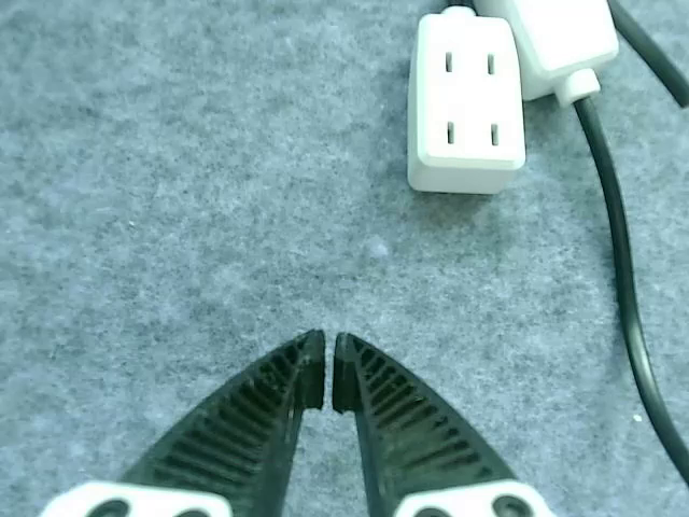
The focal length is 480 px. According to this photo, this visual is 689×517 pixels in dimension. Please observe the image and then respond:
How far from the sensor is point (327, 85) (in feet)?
0.549

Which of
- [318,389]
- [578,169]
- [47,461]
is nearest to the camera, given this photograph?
[318,389]

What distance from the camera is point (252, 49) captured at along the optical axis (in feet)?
0.548

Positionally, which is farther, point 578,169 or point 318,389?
point 578,169

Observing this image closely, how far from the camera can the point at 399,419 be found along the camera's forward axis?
9.7 cm

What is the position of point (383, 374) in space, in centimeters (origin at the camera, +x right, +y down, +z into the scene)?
(0.6, 2.6, 11.1)

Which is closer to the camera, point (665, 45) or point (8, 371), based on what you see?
point (8, 371)

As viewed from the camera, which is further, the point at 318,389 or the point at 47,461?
the point at 47,461

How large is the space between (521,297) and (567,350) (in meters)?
0.023

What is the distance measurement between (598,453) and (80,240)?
0.177 meters

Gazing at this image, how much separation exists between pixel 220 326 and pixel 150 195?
0.158 feet

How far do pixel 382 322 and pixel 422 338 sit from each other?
14mm

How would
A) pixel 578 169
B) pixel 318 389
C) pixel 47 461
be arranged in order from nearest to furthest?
1. pixel 318 389
2. pixel 47 461
3. pixel 578 169

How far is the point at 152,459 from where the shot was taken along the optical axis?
8.5cm

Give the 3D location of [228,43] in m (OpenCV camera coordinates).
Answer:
(-0.044, -0.073, 0.167)

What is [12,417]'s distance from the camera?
143 millimetres

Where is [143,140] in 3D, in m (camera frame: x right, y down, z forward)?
(-0.070, -0.039, 0.159)

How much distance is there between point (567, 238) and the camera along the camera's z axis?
16.6 cm

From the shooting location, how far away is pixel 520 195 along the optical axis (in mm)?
167

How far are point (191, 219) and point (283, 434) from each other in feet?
0.282

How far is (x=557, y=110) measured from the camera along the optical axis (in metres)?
0.173

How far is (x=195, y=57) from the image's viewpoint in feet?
0.541

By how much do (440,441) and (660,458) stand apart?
0.109 meters
